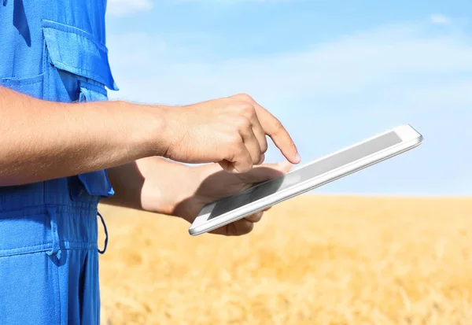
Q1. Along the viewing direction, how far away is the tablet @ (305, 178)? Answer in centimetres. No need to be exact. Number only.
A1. 87

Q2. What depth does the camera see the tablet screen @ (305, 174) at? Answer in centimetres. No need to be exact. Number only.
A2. 89

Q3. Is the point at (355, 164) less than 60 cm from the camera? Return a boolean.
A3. false

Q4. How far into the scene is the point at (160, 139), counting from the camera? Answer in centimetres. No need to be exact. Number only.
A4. 80

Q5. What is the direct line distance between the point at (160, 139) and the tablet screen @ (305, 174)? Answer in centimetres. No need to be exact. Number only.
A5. 16

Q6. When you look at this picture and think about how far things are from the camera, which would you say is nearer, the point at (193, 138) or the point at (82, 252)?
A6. point at (193, 138)

